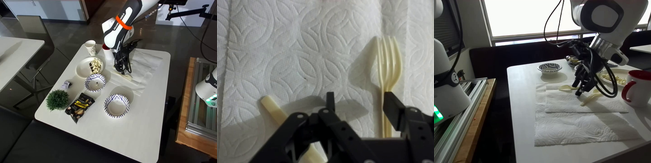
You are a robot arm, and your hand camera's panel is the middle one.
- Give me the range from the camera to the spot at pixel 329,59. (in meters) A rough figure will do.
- roughly 0.18 m
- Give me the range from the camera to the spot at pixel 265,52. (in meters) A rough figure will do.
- roughly 0.17 m
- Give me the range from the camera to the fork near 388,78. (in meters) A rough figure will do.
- roughly 0.18 m
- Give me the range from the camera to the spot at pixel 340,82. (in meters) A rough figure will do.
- roughly 0.18 m
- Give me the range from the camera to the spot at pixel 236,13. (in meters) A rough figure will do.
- roughly 0.17 m
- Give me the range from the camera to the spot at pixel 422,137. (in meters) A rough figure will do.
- roughly 0.09 m
